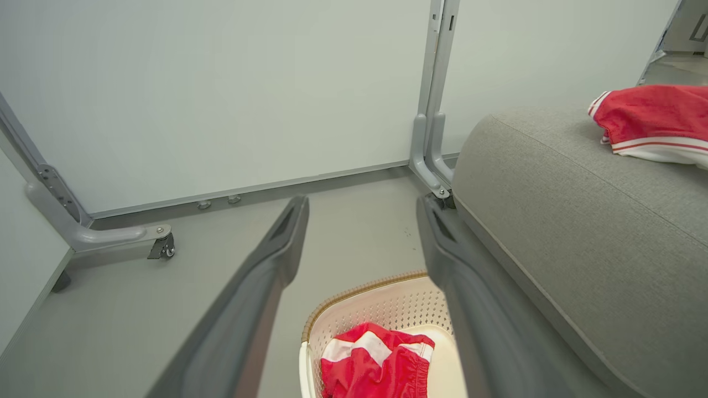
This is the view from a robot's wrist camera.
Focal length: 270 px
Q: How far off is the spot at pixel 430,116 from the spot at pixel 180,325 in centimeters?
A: 83.7
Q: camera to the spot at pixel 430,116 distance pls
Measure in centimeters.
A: 84.1
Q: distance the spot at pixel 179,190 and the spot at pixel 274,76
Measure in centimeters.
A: 40.4
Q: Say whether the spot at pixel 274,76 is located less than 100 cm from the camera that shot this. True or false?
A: True
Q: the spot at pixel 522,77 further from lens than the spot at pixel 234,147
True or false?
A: True
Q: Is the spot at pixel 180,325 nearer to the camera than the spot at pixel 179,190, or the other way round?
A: spot at pixel 180,325
